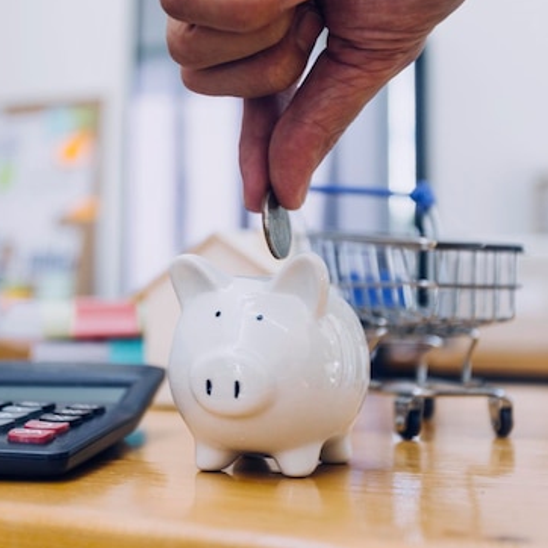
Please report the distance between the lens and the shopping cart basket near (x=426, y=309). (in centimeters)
64cm
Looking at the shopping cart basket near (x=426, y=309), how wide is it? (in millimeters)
83mm
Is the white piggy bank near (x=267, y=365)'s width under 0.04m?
Nope
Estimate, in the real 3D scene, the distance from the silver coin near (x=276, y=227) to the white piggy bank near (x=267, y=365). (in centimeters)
8cm
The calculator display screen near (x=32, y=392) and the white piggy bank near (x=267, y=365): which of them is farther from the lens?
The calculator display screen
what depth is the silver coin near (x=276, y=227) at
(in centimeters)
53cm
